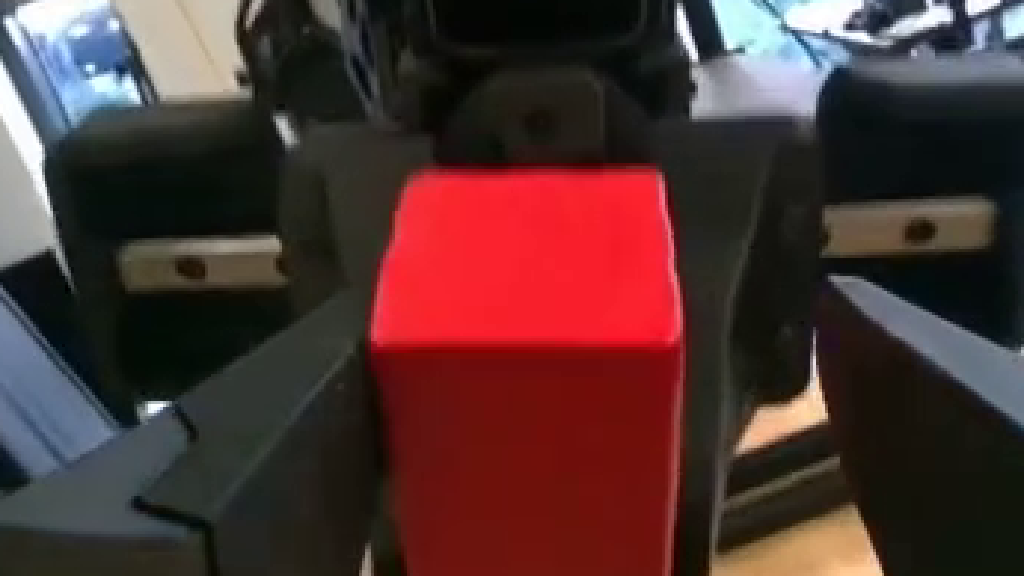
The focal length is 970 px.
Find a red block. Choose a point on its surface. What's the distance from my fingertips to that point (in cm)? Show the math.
Where the fingertips would meet: at (621, 320), depth ≈ 10.9 cm
Red block: at (523, 334), depth ≈ 9.1 cm
Ahead = object depth − fingertip depth = 9.1 − 10.9 = -1.8 cm
Right of the fingertips ≈ -1.1 cm
Down from the fingertips ≈ -0.2 cm
Distance = √(ahead² + right² + down²) = √((-1.8)² + (-1.1)² + (-0.2)²) = 2.1 cm
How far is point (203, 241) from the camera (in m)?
0.192
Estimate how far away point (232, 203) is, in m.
0.190
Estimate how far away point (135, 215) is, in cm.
19.1
